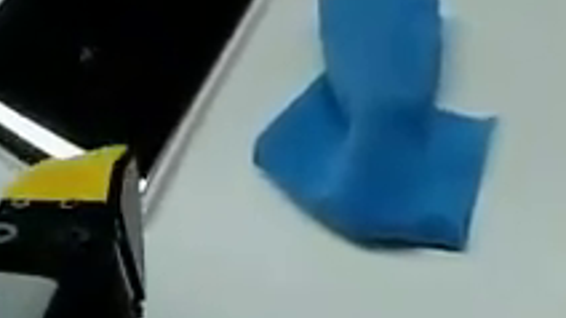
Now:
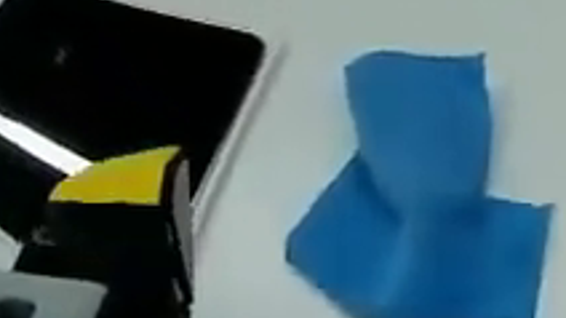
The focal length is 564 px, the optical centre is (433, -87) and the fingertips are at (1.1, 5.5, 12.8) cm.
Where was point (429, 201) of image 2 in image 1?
[376, 108]
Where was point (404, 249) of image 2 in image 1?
[349, 150]
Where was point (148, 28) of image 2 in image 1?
out of view
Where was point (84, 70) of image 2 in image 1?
[96, 22]
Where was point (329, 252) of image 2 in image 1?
[291, 156]
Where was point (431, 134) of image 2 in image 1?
[385, 52]
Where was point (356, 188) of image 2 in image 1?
[320, 102]
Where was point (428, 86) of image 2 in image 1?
[388, 11]
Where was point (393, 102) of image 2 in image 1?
[356, 24]
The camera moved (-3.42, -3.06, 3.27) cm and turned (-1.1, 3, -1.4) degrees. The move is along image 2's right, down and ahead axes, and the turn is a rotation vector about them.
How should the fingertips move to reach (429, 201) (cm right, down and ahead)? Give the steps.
Same point in image 1: (376, 108)
Lens distortion: too large to triangulate
Estimated depth ≈ 18.4 cm
Right of the camera ≈ -0.1 cm
Down from the camera ≈ 10.4 cm
From the fingertips = (right, down, depth) - fingertips = (-0.1, 10.4, 18.4) - (1.1, 5.5, 12.8) = (-1.2, 4.9, 5.6) cm
Would the fingertips close on that exact spot? no
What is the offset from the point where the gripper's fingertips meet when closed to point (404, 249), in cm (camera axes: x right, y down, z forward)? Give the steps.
Same point in image 1: (349, 150)
Lens distortion: too large to triangulate
Estimated depth ≈ 17.3 cm
Right of the camera ≈ -1.0 cm
Down from the camera ≈ 11.8 cm
From the fingertips = (right, down, depth) - fingertips = (-1.0, 11.8, 17.3) - (1.1, 5.5, 12.8) = (-2.1, 6.3, 4.5) cm
Would the fingertips close on that exact spot? no
